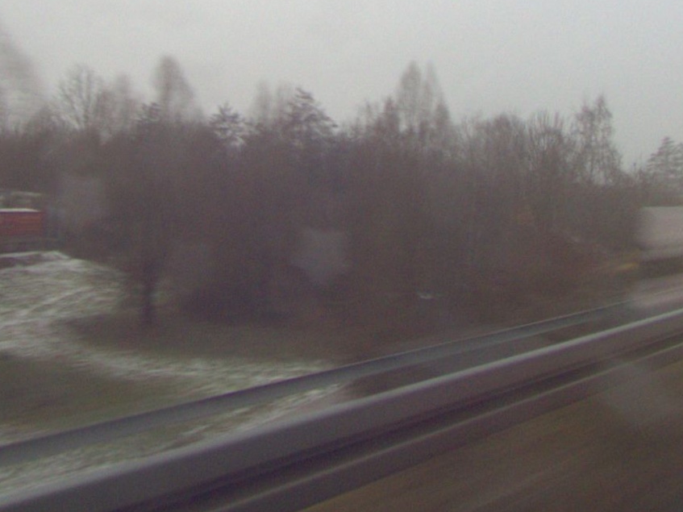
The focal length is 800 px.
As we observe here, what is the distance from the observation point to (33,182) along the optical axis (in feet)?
109

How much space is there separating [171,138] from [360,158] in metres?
24.6

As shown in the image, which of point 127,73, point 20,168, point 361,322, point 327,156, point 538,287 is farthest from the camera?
point 327,156

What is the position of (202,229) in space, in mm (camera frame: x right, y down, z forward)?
(-9329, -1670, 53201)

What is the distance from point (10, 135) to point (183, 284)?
1910 cm

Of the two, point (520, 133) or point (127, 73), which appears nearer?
point (127, 73)

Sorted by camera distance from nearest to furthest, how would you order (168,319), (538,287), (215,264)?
(538,287)
(168,319)
(215,264)

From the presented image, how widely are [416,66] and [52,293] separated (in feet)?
94.7

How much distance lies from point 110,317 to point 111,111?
12.1 meters

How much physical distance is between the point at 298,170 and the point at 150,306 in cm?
1846

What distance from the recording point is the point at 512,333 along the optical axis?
19.7m

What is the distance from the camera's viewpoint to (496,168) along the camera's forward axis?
63.0 meters

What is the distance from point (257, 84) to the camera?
165 ft

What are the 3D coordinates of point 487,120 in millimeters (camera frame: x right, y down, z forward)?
(10257, -9356, 58583)

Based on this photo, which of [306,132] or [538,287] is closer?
[538,287]

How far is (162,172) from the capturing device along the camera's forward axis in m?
42.4

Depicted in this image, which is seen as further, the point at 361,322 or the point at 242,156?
the point at 242,156

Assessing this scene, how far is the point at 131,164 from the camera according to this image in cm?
4725

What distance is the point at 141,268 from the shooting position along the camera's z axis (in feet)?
150

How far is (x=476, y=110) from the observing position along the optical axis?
58.4m

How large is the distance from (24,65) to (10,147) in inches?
155

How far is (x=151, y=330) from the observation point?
45424 mm

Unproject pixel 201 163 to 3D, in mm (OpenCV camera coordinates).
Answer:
(-7786, -4920, 43715)
